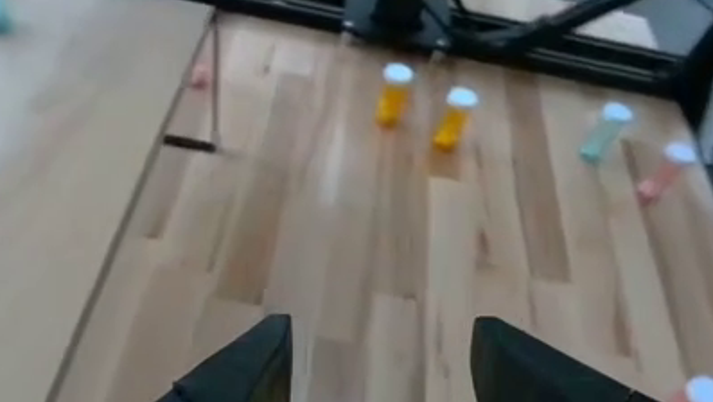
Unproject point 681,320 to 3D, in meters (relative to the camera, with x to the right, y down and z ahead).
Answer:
(0.290, 0.107, 0.518)

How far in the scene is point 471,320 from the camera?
18.83 inches

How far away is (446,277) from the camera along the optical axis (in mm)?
501

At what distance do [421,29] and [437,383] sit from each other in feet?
1.385

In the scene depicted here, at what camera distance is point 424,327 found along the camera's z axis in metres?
0.465

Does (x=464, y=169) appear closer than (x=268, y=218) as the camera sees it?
No

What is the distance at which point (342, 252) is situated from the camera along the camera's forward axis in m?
0.497

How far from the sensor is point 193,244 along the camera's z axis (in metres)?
0.475

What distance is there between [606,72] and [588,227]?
9.65 inches

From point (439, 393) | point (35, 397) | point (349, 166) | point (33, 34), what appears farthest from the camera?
point (349, 166)

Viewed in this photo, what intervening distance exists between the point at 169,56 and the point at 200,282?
173 millimetres

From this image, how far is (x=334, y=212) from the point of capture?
0.524 metres

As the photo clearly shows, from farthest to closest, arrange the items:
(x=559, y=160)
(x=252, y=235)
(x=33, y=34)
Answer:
(x=559, y=160) → (x=252, y=235) → (x=33, y=34)

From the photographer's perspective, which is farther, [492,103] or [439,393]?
[492,103]

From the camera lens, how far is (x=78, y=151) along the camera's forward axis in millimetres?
328

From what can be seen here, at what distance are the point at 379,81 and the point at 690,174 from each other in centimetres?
35.8

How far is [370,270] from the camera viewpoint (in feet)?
1.614

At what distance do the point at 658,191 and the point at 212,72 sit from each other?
1.560 feet

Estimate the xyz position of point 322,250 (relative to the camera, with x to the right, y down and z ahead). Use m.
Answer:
(-0.030, 0.043, 0.495)

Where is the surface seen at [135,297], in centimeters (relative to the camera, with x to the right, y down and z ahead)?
(-16.9, 7.4, 43.5)

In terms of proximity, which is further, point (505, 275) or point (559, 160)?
point (559, 160)

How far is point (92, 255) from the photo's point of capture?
0.289 m

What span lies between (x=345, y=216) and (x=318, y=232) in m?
0.032
